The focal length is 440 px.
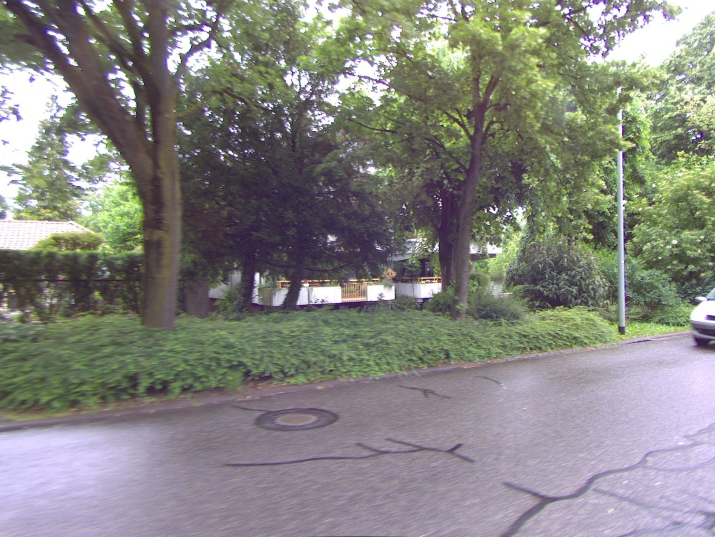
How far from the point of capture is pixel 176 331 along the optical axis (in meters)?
6.64

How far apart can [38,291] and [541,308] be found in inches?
468

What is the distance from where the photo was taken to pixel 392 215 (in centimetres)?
1499

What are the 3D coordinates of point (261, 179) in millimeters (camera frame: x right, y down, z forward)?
(-2367, -2102, 10813)

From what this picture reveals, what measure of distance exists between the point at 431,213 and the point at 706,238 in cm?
954

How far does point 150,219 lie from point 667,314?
52.1ft

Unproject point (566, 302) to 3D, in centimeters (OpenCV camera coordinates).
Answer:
(616, 96, 1291)

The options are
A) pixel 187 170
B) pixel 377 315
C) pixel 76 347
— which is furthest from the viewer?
pixel 187 170

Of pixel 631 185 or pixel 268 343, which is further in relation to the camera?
pixel 631 185

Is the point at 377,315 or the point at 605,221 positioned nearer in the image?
the point at 377,315

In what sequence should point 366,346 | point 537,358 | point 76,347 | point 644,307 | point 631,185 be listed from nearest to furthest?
point 76,347, point 366,346, point 537,358, point 644,307, point 631,185

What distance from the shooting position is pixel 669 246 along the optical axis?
15.9 meters

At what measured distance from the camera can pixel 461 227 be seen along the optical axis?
10.5 m

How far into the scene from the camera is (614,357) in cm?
837

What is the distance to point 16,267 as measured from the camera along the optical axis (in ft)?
29.4

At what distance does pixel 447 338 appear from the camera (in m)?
8.72

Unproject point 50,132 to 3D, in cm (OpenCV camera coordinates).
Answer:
(-503, -213, 725)

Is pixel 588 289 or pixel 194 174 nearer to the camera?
pixel 194 174

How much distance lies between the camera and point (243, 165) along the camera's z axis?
10022 millimetres

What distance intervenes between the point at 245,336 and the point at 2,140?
18.4ft

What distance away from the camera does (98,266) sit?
9665 mm

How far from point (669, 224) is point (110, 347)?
18.7m

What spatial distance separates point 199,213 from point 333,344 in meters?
5.94
